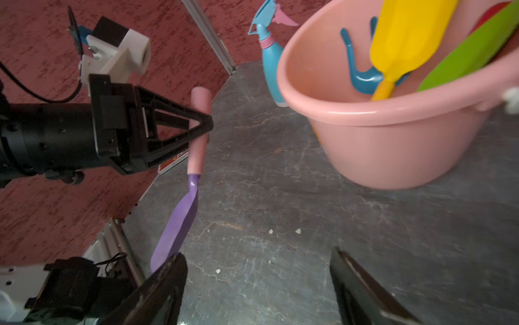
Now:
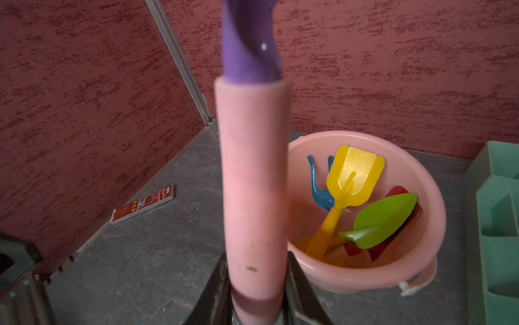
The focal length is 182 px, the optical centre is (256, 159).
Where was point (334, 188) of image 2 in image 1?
[382, 58]
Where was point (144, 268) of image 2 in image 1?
hidden
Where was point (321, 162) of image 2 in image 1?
[360, 35]
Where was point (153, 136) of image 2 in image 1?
[181, 93]
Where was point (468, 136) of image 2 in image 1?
out of view
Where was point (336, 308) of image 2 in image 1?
[393, 208]
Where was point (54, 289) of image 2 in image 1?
[127, 226]
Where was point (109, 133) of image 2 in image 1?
hidden
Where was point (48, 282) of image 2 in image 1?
[123, 222]
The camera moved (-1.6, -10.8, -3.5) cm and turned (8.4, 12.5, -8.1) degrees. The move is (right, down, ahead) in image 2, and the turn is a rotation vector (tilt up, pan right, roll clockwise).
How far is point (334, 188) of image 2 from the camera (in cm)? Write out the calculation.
In image 1: (382, 58)
Lens distortion: small, but non-square pixels can throw off triangulation
Estimated depth ≈ 31.0 cm
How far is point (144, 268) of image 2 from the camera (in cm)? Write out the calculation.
In image 1: hidden, so can't triangulate
Estimated depth ≈ 42.9 cm
